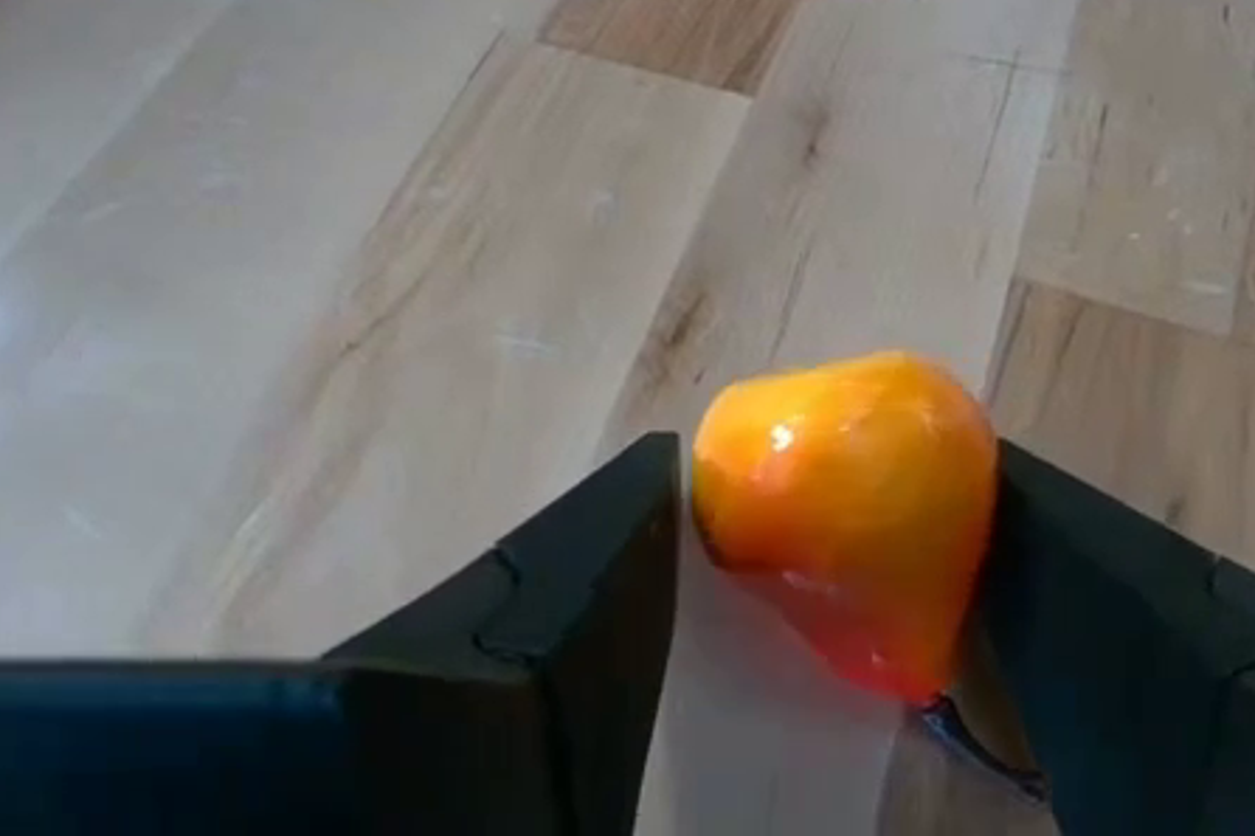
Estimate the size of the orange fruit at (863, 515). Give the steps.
True size ≈ 2.9 cm
Opposite edges: (693, 468), (983, 548)
Size in the image = sqrt((983 - 693)^2 + (548 - 468)^2) = 301 px
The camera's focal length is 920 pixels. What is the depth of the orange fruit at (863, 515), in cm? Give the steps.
Depth = focal length * true size / size in the image = 920 * 2.9 / 301 = 8.9 cm
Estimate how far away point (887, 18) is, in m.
0.15
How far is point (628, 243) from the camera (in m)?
0.13
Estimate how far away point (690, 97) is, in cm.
14.2
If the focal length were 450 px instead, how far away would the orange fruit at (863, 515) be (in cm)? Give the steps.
Depth = focal length * true size / size in the image = 450 * 2.9 / 301 = 4.3 cm
